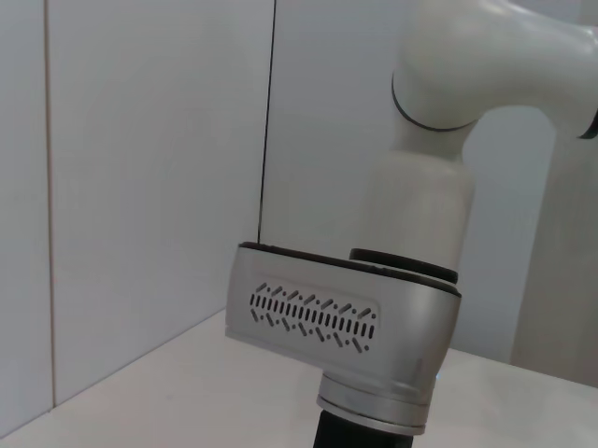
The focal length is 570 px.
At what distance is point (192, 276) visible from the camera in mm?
728

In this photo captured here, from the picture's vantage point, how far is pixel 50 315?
0.53 m

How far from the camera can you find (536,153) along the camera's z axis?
71.4 cm

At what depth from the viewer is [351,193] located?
0.80m

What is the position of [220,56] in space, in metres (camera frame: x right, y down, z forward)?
(-0.088, -0.205, 0.688)

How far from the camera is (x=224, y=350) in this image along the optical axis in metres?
0.70

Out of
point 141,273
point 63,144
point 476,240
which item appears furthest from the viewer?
point 476,240

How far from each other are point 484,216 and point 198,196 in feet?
1.22

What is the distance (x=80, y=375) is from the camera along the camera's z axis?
57.6 centimetres

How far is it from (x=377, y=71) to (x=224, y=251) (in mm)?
318

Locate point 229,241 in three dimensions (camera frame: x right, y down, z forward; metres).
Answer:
(-0.089, 0.020, 0.792)

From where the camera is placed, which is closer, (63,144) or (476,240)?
(63,144)

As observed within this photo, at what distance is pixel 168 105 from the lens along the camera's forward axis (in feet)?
2.03

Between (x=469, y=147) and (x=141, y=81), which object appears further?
(x=469, y=147)

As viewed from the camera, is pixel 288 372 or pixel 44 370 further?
pixel 288 372

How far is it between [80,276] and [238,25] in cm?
36.7

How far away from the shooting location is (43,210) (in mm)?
493

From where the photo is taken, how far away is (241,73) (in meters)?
0.74

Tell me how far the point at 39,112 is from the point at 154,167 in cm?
15.9

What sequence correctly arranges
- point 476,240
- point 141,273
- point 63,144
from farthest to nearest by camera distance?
point 476,240, point 141,273, point 63,144

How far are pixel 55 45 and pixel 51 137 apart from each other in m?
0.08

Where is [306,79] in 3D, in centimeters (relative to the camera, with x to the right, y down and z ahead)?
(1.9, -20.4, 78.9)

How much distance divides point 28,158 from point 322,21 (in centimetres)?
44.8
